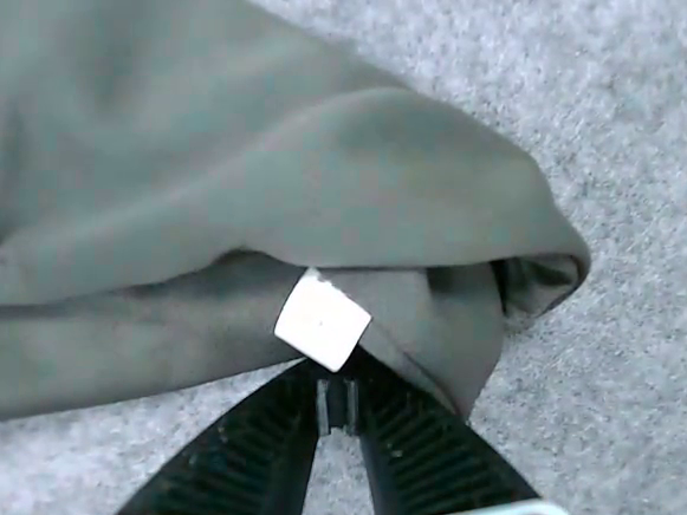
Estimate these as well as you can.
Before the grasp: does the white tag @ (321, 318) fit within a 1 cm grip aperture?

No.

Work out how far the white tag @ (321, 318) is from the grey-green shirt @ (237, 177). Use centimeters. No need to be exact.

My estimate is 4 cm.

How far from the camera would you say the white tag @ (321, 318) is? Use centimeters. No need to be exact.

Looks like 14 cm.

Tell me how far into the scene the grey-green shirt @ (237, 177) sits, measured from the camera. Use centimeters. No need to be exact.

Maybe 12 cm.

